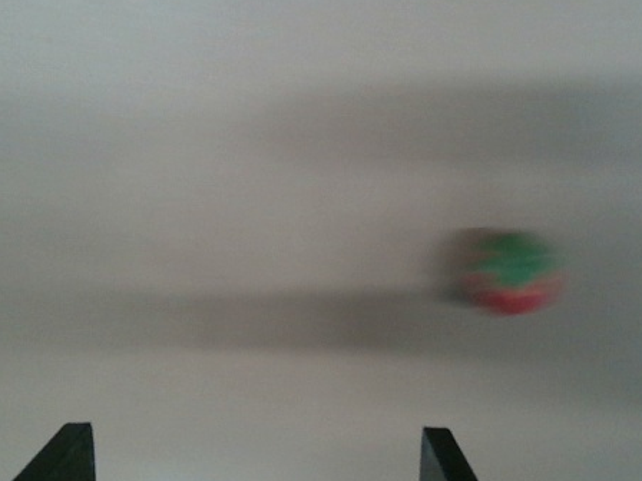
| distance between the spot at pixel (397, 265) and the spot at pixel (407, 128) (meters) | 0.061 |
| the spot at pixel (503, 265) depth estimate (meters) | 0.224 |
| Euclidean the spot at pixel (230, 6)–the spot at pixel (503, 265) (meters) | 0.148 |
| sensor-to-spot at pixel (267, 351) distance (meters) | 0.268 |
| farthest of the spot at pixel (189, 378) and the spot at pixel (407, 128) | spot at pixel (189, 378) |
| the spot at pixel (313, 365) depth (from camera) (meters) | 0.270 |
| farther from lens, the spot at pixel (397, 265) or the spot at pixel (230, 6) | spot at pixel (397, 265) |
